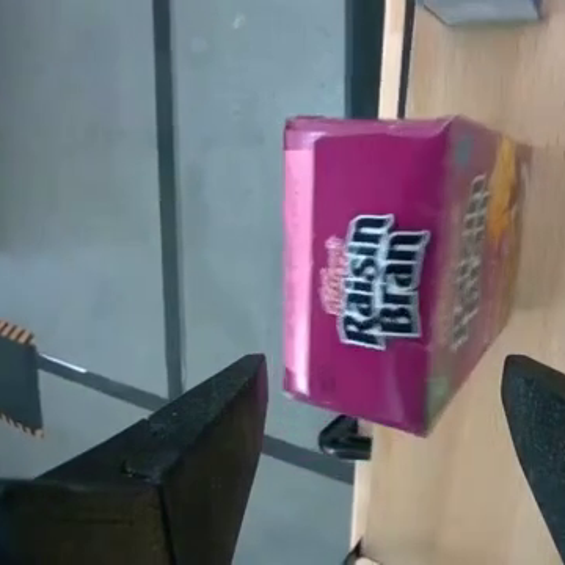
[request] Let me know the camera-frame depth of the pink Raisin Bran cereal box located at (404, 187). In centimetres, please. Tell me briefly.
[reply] Maybe 10.9 cm.
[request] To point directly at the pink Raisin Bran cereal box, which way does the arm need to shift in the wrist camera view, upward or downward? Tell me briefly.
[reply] Move up in the image.
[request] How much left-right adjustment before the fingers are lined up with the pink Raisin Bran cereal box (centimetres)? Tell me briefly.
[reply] My estimate is 0.3 cm right.
